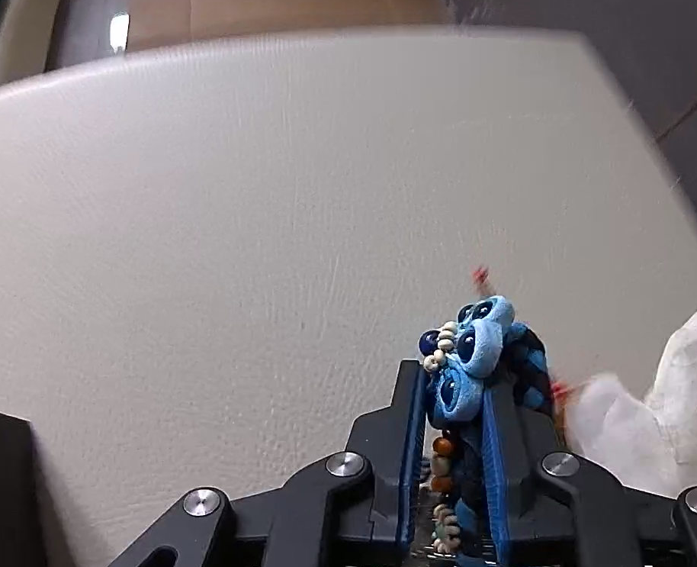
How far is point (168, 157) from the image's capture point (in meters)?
0.16

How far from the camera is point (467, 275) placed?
6.53 inches

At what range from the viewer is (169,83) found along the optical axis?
0.560 feet

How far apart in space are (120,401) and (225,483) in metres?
0.04

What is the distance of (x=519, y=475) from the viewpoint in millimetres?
77

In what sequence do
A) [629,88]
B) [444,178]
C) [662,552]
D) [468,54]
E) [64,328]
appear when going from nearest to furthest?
[662,552] → [64,328] → [444,178] → [468,54] → [629,88]

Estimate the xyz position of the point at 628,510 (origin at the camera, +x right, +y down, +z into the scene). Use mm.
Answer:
(44, 39, 61)

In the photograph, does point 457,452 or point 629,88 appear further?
point 629,88

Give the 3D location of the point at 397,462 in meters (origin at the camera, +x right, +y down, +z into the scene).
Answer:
(0.008, 0.035, 0.087)

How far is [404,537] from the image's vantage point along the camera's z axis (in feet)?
0.24

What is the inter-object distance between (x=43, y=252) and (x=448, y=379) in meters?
0.14

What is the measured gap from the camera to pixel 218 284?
0.486 ft

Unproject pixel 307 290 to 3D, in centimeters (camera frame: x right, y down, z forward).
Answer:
(-1.3, 0.2, 15.3)

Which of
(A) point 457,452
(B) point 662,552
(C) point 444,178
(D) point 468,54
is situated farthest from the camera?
(D) point 468,54

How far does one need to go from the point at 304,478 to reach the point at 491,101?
184mm

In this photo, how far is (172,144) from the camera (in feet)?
0.53

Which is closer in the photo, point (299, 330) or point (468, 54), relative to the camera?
point (299, 330)

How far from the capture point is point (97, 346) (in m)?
0.13

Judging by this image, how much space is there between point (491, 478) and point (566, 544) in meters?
0.02

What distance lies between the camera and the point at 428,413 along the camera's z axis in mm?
114

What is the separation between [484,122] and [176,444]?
0.18 m

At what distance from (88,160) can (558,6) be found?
2.477ft

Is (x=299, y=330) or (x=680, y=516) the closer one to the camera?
(x=680, y=516)
